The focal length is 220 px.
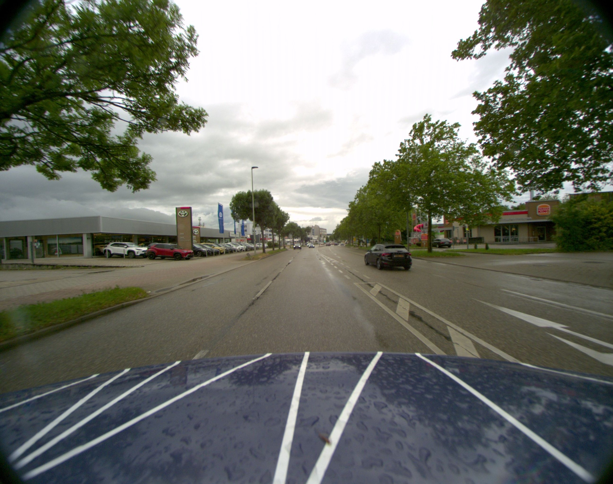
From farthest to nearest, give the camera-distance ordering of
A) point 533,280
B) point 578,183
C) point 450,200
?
1. point 450,200
2. point 578,183
3. point 533,280

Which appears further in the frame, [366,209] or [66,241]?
[366,209]

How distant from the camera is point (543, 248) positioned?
19165mm

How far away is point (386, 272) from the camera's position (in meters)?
10.7

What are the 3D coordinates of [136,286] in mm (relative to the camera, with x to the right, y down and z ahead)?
(-7337, 1784, 9214)

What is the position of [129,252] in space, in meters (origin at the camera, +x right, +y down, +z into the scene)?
(-17.45, 0.81, 21.04)

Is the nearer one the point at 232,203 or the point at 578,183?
the point at 578,183

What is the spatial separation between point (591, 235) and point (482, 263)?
35.3ft

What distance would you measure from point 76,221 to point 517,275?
33.4 m

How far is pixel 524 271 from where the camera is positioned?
10.7 metres

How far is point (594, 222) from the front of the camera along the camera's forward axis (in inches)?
646

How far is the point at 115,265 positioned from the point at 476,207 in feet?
93.4

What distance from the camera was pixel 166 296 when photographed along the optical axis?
7.40 m

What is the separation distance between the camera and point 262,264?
17887 mm

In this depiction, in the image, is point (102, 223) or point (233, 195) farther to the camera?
point (233, 195)

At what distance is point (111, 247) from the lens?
21172 millimetres

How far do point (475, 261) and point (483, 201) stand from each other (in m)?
5.49

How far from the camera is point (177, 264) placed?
17.8 metres

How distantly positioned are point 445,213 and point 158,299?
18.9 m

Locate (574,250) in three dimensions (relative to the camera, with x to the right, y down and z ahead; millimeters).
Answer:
(20542, 459, 16583)

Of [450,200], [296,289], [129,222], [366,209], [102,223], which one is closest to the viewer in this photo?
[296,289]

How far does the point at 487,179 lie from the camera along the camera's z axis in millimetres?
17462

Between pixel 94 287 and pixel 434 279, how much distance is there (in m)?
14.3
